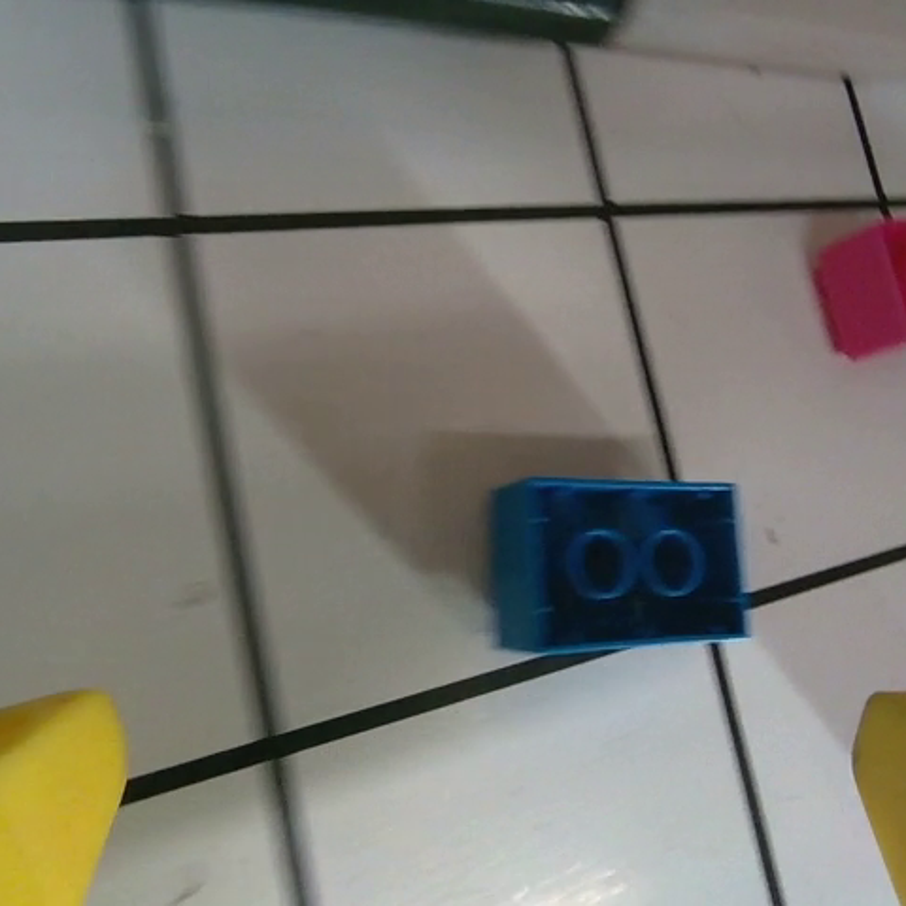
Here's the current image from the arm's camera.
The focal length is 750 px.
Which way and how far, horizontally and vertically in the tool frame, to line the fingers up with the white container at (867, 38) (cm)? right 9.4 cm, up 8.4 cm
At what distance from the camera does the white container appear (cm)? around 18.1 cm
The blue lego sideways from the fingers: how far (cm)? right 2.3 cm
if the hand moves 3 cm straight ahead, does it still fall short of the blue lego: yes
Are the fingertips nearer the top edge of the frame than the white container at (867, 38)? no
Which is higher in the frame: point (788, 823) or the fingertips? the fingertips
